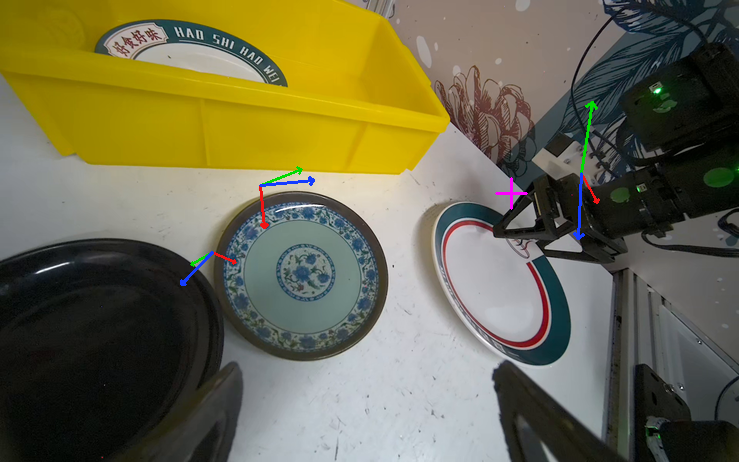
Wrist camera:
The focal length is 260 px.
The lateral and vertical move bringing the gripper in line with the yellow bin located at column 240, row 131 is 11.2 cm left and 5.3 cm up.
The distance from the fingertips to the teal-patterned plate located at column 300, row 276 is 15.6 cm.
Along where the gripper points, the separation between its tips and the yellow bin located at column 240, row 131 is 18.6 cm.
